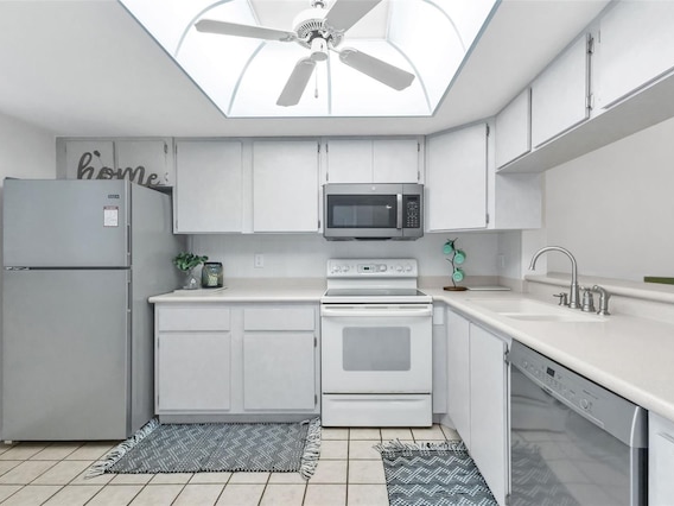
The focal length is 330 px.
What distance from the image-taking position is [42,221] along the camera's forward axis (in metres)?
2.13

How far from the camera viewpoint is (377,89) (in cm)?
224

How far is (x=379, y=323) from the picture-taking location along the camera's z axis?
7.38 feet

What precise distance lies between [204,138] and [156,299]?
1299 millimetres

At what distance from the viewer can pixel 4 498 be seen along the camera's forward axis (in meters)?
1.73

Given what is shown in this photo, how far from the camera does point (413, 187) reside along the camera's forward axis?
2.53m

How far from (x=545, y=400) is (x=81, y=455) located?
2562 millimetres

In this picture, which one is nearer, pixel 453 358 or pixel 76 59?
pixel 76 59

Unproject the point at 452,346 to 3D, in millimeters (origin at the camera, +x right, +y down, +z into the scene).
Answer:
(756, 607, 2137)

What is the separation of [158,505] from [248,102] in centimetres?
231

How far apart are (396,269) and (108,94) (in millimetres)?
2266

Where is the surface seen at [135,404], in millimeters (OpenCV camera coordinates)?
(-1313, 993, 2230)

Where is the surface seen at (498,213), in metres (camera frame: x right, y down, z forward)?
(1.11, -0.27, 2.24)

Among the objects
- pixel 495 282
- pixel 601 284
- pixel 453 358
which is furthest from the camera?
pixel 495 282

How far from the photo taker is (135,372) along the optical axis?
223 cm

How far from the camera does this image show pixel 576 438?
36.5 inches

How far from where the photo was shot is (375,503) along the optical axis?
1587mm

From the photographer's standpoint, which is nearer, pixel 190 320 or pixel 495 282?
pixel 190 320

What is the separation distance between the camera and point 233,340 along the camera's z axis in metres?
2.37

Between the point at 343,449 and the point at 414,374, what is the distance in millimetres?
650

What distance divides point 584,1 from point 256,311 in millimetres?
2308

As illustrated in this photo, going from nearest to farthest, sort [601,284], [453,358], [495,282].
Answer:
[601,284]
[453,358]
[495,282]

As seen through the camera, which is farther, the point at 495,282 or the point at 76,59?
the point at 495,282
